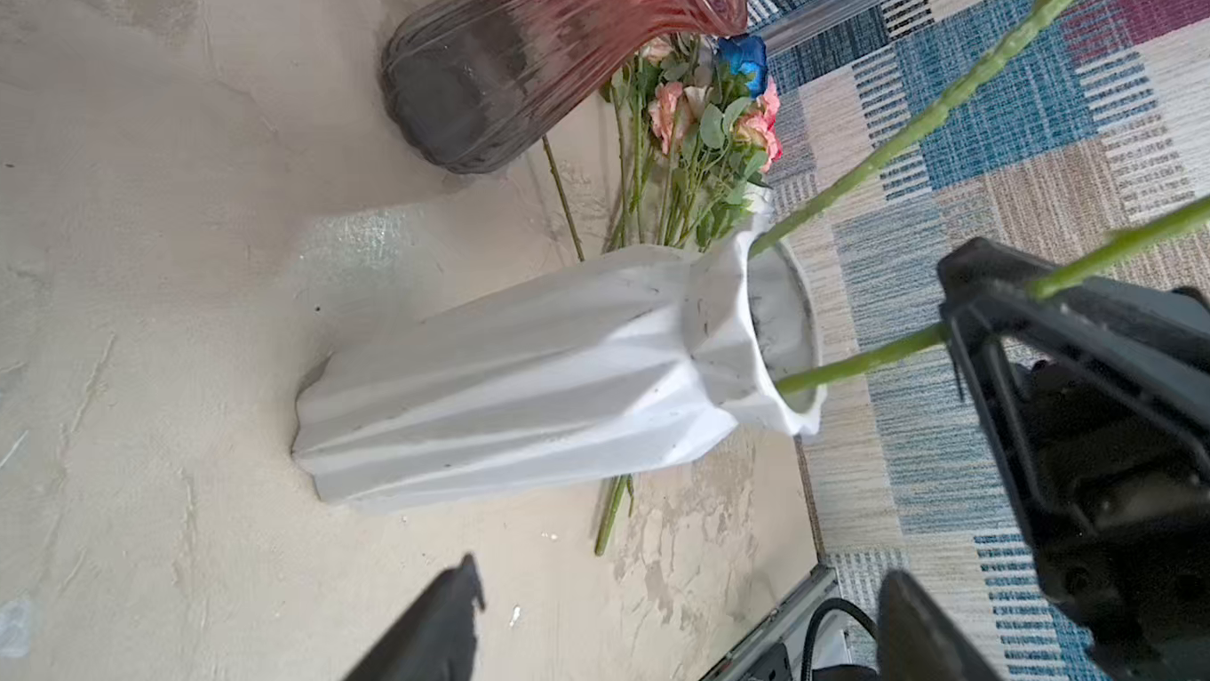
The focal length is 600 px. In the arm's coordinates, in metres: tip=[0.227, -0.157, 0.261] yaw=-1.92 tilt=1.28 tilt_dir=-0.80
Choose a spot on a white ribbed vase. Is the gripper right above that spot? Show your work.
White ribbed vase: at (551, 376)
Spot straight below the gripper: (80, 652)
Offset right in the picture ≈ 0.048 m
Offset up in the picture ≈ 0.074 m
Picture right, in the arm's axes = (cos(yaw), sin(yaw)) = (cos(-1.92), sin(-1.92)) = (-0.342, -0.940)
Picture up, in the arm's axes = (-sin(yaw), cos(yaw)) = (0.940, -0.342)
Move = offset right × picture right + offset up × picture up = 0.048 × (-0.342, -0.940) + 0.074 × (0.940, -0.342) = (0.053, -0.070) m
Target = tip + move = (0.227, -0.157) + (0.053, -0.070) = (0.280, -0.227) m
Distance to move = √(0.053² + (-0.070)²) = 0.088 m
Lined up (within 0.02 m)? 0.088 ≥ 0.02, so no
